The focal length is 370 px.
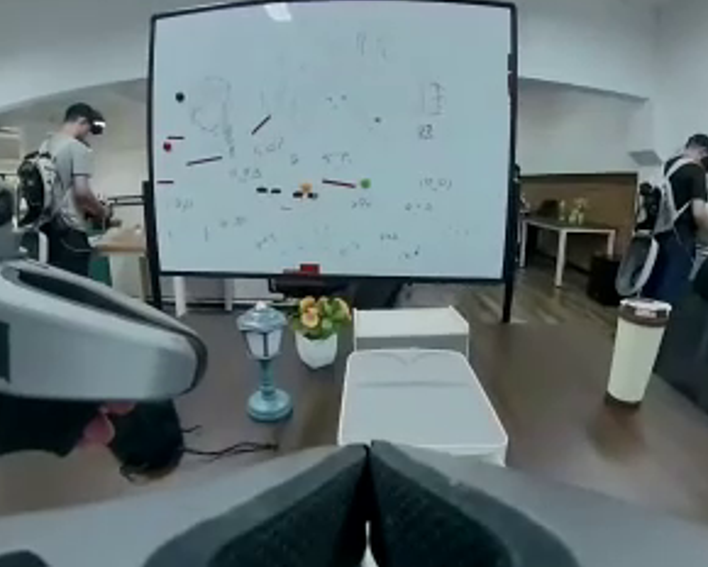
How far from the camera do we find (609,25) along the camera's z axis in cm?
248.8

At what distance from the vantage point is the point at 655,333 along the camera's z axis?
0.504 m

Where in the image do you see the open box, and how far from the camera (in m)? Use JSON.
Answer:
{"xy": [421, 402], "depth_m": 0.488}

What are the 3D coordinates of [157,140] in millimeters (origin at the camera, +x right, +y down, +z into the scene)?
(-657, -468, 1099)

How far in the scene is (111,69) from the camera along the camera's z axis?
2802mm

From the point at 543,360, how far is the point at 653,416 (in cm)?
26.7

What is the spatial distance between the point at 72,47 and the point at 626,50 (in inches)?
209.14

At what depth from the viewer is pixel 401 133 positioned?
1037 mm

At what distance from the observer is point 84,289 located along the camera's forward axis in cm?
17.3

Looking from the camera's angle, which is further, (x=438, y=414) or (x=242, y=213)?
(x=242, y=213)

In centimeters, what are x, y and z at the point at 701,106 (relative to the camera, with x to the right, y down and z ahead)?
(293.7, -147.5, 217.2)

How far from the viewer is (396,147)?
3.446ft

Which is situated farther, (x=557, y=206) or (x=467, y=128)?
(x=557, y=206)

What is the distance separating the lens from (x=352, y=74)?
1000 mm

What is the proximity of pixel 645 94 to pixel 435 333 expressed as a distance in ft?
12.276

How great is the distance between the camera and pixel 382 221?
3.656 feet

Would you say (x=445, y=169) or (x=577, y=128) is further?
(x=577, y=128)

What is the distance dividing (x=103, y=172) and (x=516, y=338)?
4.454 metres
